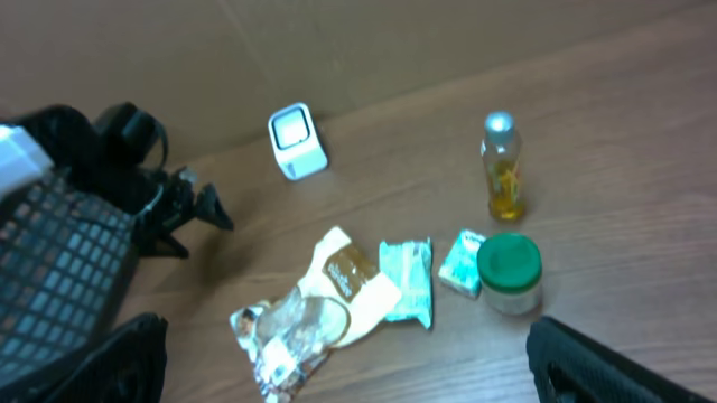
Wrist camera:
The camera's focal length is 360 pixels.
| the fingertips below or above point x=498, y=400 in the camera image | above |
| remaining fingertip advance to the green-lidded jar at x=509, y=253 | 26.1 centimeters |
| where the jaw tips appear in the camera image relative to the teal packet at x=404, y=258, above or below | below |
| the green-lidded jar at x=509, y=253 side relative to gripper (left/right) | right |
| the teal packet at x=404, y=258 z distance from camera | 50.6 centimeters |
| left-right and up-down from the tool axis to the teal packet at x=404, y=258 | right 6.7 centimeters, then down 21.2 centimeters |
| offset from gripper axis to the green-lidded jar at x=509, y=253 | right 16.4 centimeters, then down 14.4 centimeters |
